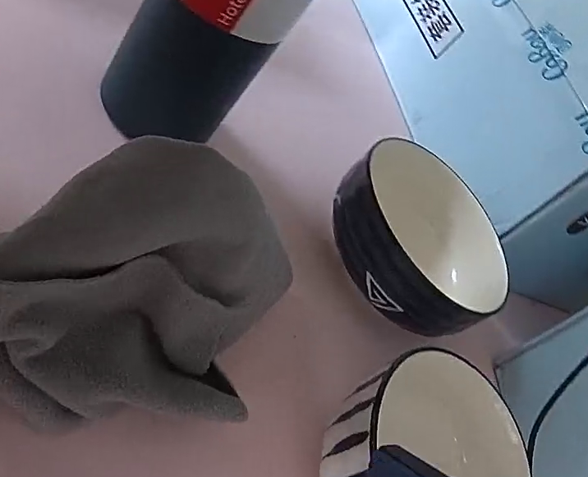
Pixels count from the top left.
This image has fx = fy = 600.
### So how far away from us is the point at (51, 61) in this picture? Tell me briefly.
Seen from the camera, the point at (51, 61) lies at a depth of 288 mm.

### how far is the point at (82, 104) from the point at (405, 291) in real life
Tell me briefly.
The distance separating the point at (405, 291) and the point at (82, 104) is roughly 181 mm.

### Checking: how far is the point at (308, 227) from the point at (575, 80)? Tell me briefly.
Measured point to point, the point at (308, 227) and the point at (575, 80) are 201 mm apart.

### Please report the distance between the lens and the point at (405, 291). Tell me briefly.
In camera coordinates, the point at (405, 291) has a depth of 292 mm.

